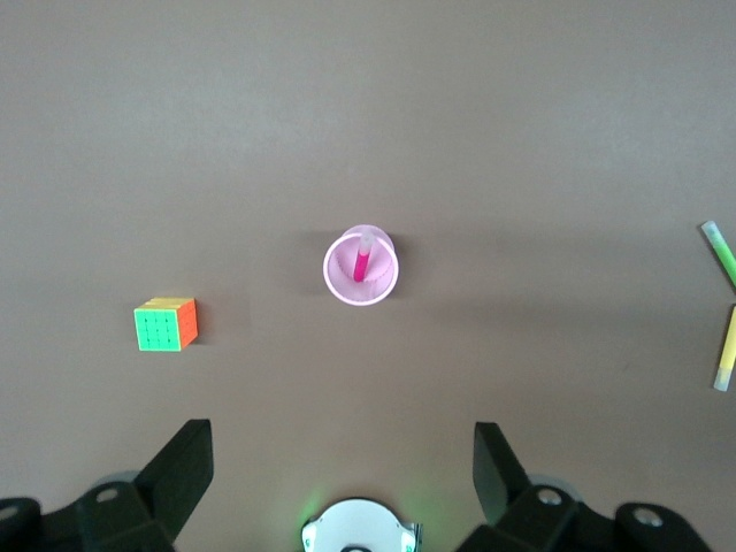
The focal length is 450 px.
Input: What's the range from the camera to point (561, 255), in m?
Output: 0.623 meters
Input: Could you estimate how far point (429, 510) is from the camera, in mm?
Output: 732 millimeters
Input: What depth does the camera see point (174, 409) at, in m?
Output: 0.708 meters
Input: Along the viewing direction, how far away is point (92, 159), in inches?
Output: 24.3 inches
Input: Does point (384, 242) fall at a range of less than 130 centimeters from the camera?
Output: yes
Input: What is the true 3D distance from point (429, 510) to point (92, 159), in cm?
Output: 74.2 centimeters
